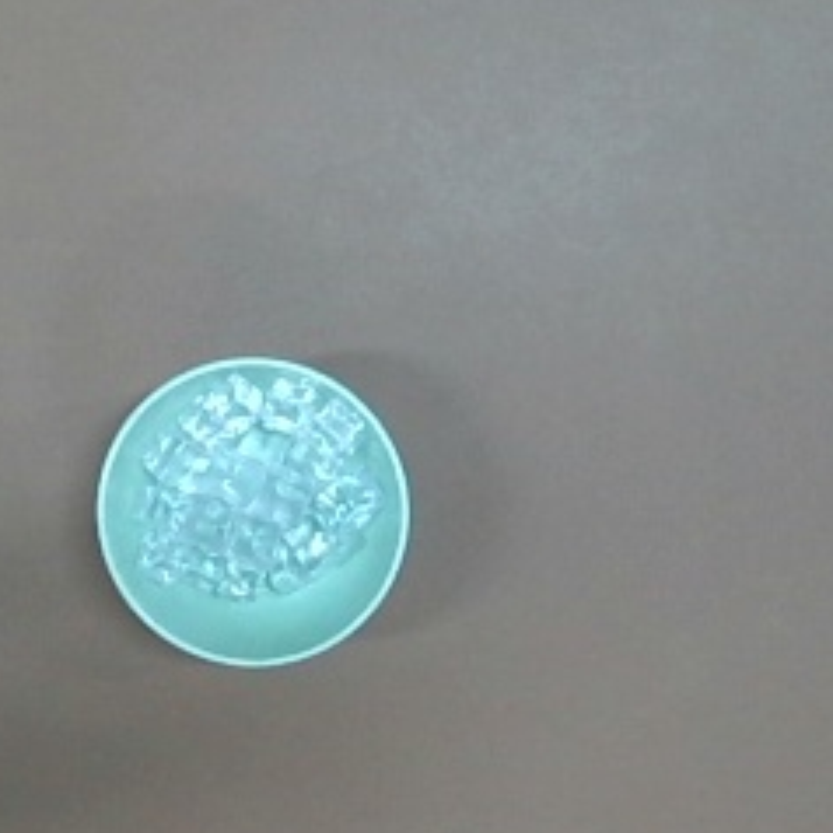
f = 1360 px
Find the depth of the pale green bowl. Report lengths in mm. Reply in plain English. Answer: Looks like 606mm.
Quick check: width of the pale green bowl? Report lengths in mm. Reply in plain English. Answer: Looks like 134mm.
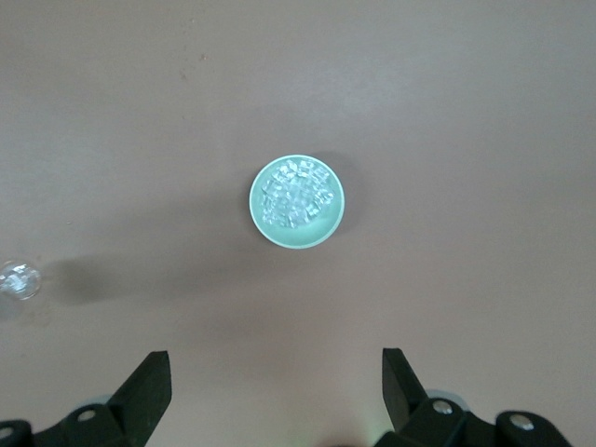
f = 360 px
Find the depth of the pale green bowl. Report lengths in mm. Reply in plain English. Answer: Looks like 536mm.
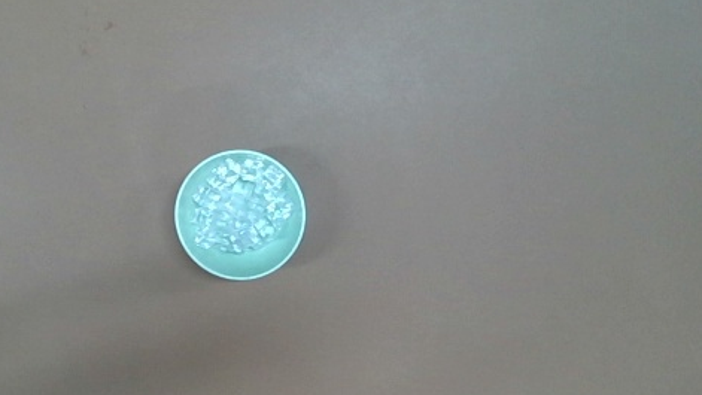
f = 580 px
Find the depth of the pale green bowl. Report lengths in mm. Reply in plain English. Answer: Looks like 613mm.
